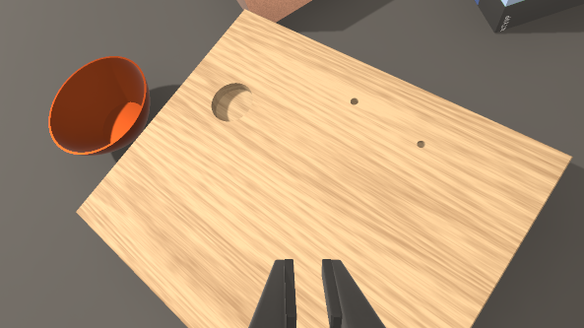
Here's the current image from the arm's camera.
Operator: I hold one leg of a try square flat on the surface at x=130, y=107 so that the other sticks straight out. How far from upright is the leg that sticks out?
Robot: 1 degree
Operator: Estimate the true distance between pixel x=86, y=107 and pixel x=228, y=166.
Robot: 16 cm
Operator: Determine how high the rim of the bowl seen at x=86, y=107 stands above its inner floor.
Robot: 3 cm
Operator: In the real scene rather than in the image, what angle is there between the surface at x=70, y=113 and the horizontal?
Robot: 61 degrees
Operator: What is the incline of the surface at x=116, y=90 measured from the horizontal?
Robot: 53 degrees
